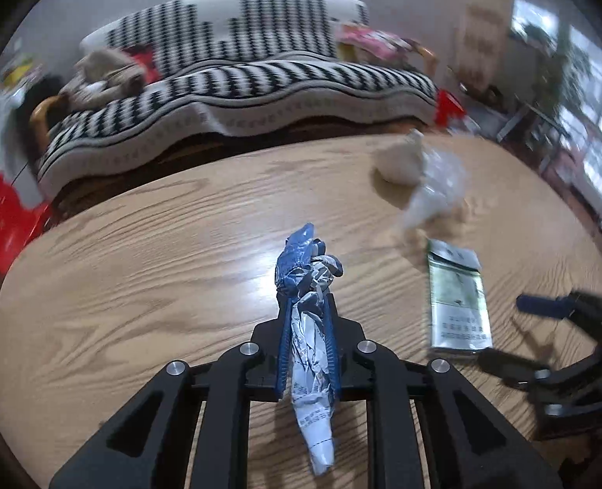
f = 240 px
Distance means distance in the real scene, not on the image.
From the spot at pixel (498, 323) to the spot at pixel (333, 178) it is 23.3 centimeters.
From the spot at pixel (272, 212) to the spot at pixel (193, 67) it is 104.9 centimeters.
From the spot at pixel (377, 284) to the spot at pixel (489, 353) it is 10.4 centimeters.
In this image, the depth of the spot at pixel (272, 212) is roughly 22.9 centimeters.
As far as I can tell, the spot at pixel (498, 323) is 15.0 centimeters from the camera.
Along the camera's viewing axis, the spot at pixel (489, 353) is 11.2 centimeters out.
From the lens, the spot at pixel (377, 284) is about 17.9 centimeters away.
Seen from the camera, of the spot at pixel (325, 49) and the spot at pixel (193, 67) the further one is the spot at pixel (325, 49).
